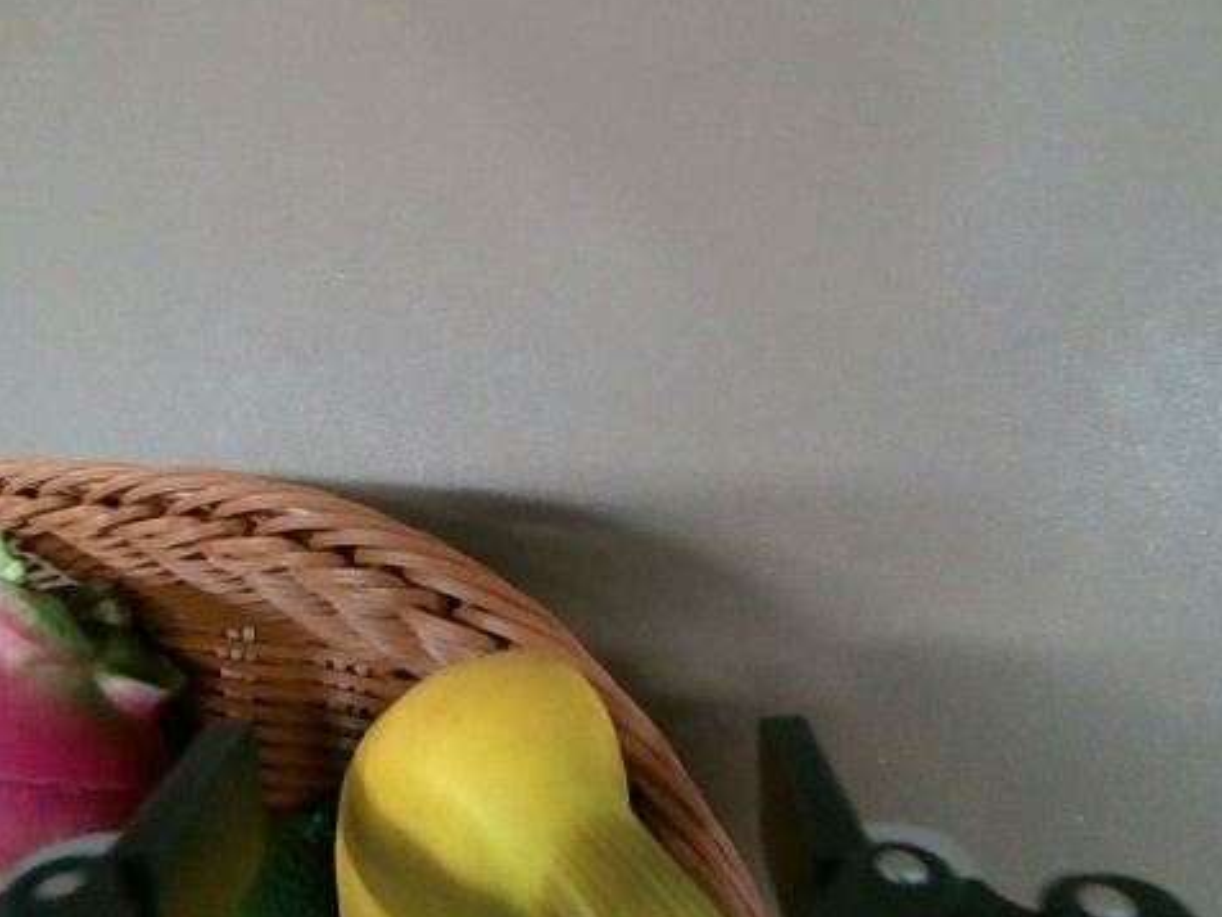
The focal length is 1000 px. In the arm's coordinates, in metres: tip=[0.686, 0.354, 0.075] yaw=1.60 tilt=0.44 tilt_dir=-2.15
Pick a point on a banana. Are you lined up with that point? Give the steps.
Banana: at (509, 843)
Going straight down, the gripper lands at: (510, 756)
Gap right in the picture ≈ 0.019 m
Gap up in the picture ≈ -0.001 m
Picture right, in the arm's axes = (cos(yaw), sin(yaw)) = (cos(1.60), sin(1.60)) = (-0.029, 1.000)
Picture up, in the arm's axes = (-sin(yaw), cos(yaw)) = (-1.000, -0.029)
Move = gap right × picture right + gap up × picture up = 0.019 × (-0.029, 1.000) + (-0.001) × (-1.000, -0.029) = (0.000, 0.019) m
Goal = tip + move = (0.686, 0.354) + (0.000, 0.019) = (0.686, 0.373) m
Length of the move = √(0.000² + 0.019²) = 0.019 m
Lined up (within 0.02 m)? 0.019 < 0.02, so yes
